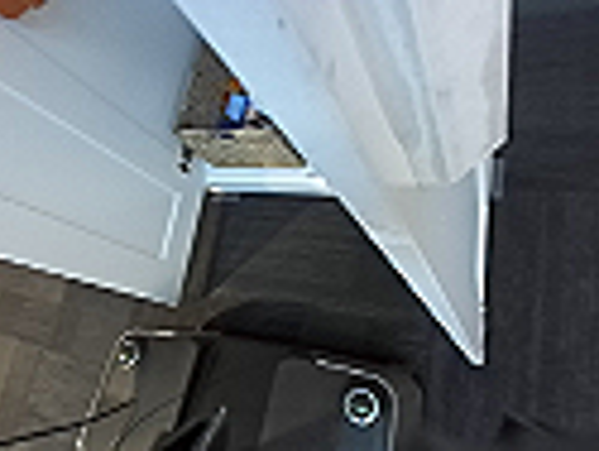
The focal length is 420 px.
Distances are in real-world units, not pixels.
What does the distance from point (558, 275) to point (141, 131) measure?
105.5 cm

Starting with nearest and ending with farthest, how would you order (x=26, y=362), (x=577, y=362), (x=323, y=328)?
(x=577, y=362)
(x=323, y=328)
(x=26, y=362)

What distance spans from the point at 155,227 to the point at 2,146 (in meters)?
0.440

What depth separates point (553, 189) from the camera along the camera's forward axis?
95.5 cm

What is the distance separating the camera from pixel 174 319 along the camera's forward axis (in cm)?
126.8

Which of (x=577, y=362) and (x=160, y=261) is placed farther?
(x=160, y=261)

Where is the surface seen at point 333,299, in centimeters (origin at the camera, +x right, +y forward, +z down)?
(8.7, 109.3, 19.4)

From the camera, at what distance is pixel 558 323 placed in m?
0.875

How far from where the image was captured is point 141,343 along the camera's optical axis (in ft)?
3.090

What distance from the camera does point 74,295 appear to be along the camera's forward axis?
4.615ft

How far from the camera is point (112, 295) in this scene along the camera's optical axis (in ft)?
4.405

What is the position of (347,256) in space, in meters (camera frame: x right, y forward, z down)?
(0.127, 1.114, 0.083)

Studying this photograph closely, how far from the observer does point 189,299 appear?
1.269 m

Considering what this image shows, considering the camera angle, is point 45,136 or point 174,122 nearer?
point 45,136

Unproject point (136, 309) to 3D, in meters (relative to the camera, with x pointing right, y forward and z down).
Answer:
(-0.527, 1.337, 0.271)

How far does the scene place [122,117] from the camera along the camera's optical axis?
1043 millimetres

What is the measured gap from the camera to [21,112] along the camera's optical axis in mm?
823

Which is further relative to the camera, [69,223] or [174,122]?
[174,122]

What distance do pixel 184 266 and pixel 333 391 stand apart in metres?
0.709

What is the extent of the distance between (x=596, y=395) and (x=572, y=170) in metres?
0.484

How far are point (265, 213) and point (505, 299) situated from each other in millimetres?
677

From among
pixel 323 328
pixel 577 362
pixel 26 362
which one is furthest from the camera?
pixel 26 362

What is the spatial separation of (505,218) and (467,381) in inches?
14.93
